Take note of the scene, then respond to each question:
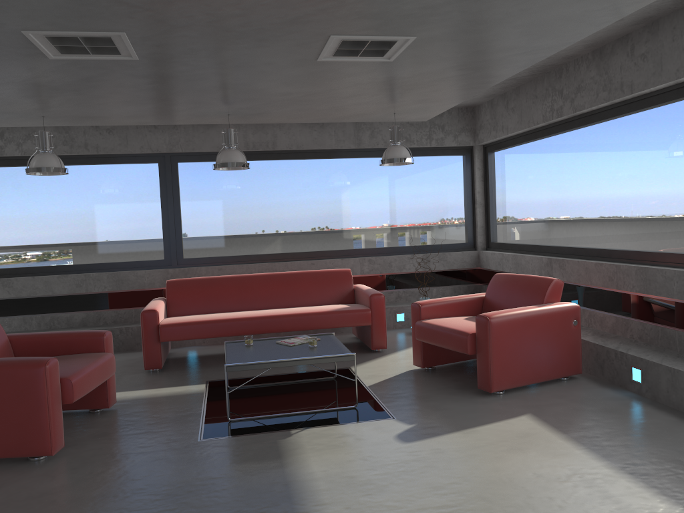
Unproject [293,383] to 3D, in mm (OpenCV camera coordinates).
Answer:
(-448, 1178, 5482)

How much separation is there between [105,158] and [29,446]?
4.56 metres

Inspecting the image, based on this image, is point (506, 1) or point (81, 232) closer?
point (506, 1)

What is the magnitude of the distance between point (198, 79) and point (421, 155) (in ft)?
14.2

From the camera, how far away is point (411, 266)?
829cm

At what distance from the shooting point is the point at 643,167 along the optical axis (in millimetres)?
5331

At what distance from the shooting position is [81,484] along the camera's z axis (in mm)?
3490

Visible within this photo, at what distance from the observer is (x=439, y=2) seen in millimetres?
3221

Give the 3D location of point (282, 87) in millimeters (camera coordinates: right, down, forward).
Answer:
(-506, -1445, 5075)

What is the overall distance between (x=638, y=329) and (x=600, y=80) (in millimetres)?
2334

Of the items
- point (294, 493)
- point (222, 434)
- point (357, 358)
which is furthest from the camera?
point (357, 358)

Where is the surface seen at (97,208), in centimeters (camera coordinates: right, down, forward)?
(-314, -62, 760)

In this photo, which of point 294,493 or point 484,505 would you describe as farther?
point 294,493

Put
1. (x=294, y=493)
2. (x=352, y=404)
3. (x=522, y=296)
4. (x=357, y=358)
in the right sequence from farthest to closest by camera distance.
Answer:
1. (x=357, y=358)
2. (x=522, y=296)
3. (x=352, y=404)
4. (x=294, y=493)

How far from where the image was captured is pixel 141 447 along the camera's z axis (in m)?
4.05

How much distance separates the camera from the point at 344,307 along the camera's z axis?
259 inches

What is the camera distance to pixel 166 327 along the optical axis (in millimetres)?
6047

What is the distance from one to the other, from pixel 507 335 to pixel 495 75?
7.12ft

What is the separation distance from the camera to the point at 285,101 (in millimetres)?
5664

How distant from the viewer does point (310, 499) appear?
3165 mm

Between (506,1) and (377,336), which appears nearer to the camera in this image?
(506,1)

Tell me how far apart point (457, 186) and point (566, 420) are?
4.85 metres

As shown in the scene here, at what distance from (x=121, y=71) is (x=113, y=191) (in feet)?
11.8
